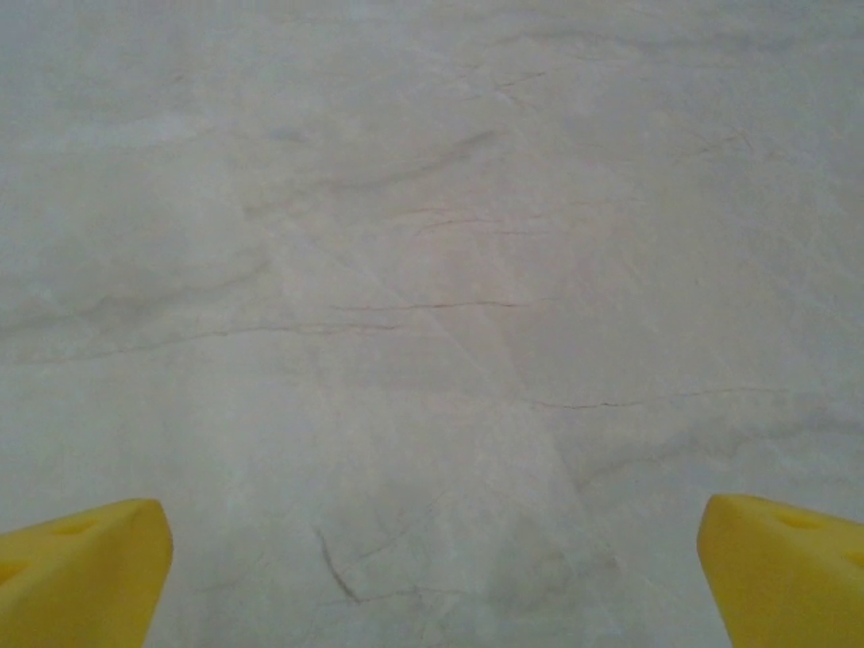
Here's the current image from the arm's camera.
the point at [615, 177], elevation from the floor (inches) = 0.0
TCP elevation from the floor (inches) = 2.4
